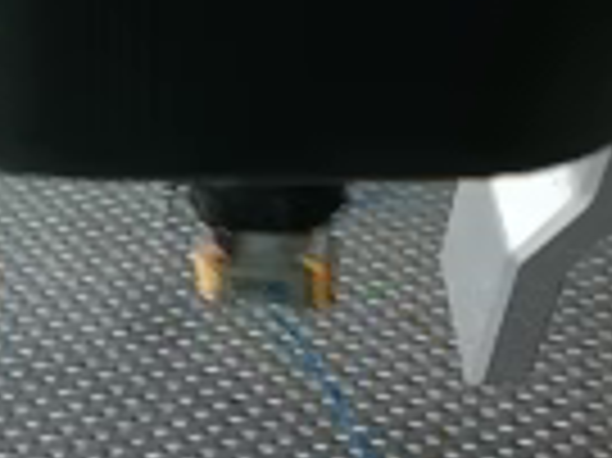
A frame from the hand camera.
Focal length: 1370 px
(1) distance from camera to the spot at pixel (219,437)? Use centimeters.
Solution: The range from the camera to the spot at pixel (219,437) is 76.1 centimeters.
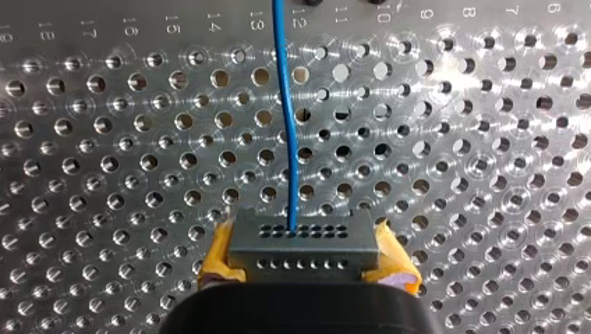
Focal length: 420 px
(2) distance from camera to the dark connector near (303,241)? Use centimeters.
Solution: The range from the camera to the dark connector near (303,241) is 10.2 centimeters.
